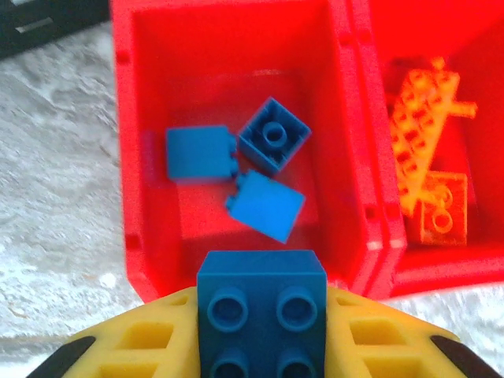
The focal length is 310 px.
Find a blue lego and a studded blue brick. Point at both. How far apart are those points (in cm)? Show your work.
Blue lego: pixel (276, 134), depth ≈ 19.5 cm
Studded blue brick: pixel (261, 298), depth ≈ 7.3 cm
Difference across the image ≈ 6.2 cm
Depth difference = 19.5 - 7.3 = 12.2 cm
Total distance = sqrt(difference across the image^2 + depth difference^2) = sqrt(6.2^2 + 12.2^2) = 13.7 cm
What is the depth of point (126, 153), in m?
0.144
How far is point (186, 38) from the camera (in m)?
0.180
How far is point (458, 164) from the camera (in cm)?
23.1
